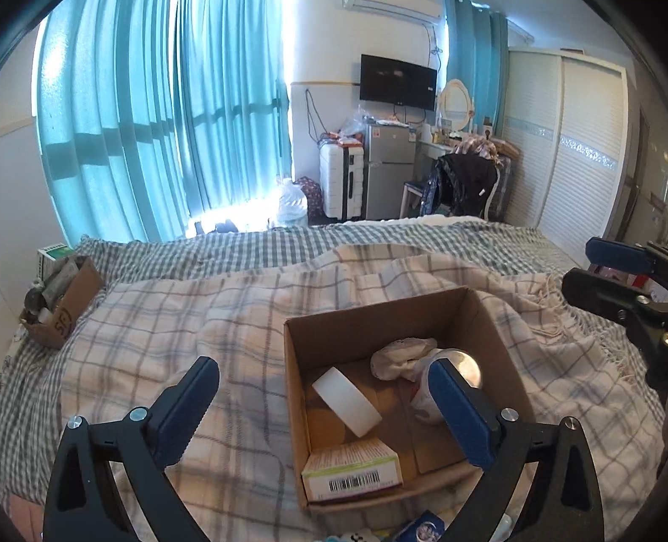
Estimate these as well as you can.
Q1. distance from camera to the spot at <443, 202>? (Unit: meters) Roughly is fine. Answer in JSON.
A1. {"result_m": 1.4}

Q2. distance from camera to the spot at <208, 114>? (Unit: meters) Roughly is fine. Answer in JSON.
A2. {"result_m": 1.7}

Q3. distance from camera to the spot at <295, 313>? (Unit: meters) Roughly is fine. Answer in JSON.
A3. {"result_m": 0.4}

